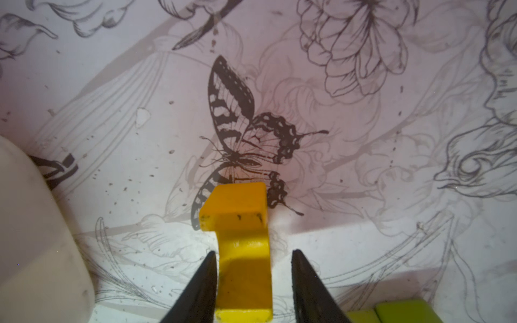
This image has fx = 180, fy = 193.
wrist view, how much up or down to line the jaws with the yellow block seen at <240, 224>, in centimetres? Format: JSON Positive means down. Answer: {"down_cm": -2.9}
What lateral offset separates the yellow block seen at <240, 224> from the gripper's fingertips, in centimetres? Format: JSON Count right as positive. Answer: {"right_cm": -0.6}
